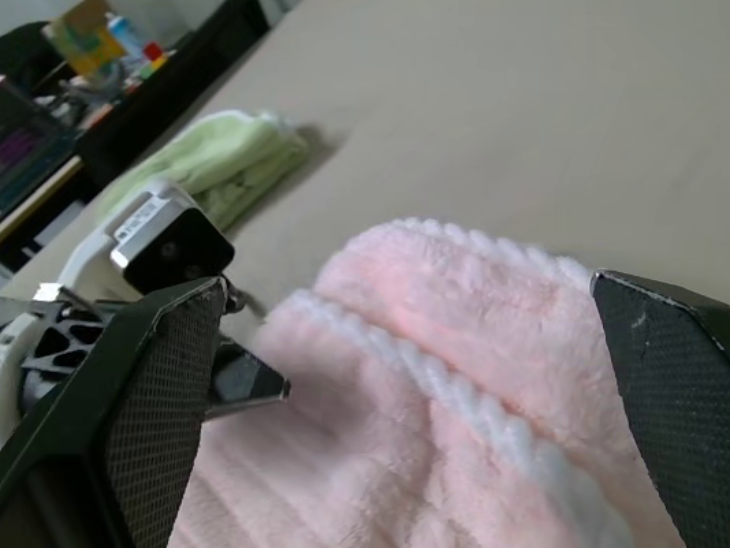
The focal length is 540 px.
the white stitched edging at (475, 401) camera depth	16.5 centimeters
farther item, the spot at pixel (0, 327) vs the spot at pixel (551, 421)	the spot at pixel (0, 327)
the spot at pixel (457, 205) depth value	26.0 centimeters
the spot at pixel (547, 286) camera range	18.1 centimeters
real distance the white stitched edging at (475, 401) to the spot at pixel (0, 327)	17.4 centimeters
